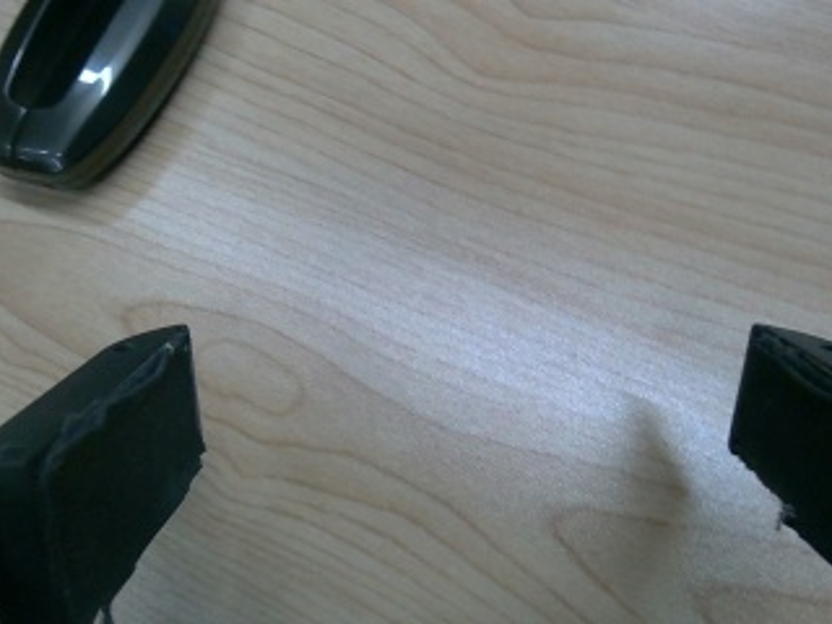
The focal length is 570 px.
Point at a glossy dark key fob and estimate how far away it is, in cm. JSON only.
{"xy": [97, 55], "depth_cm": 13.0}
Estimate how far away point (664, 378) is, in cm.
11.7
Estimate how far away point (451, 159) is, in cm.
13.8
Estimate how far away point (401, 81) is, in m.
0.147
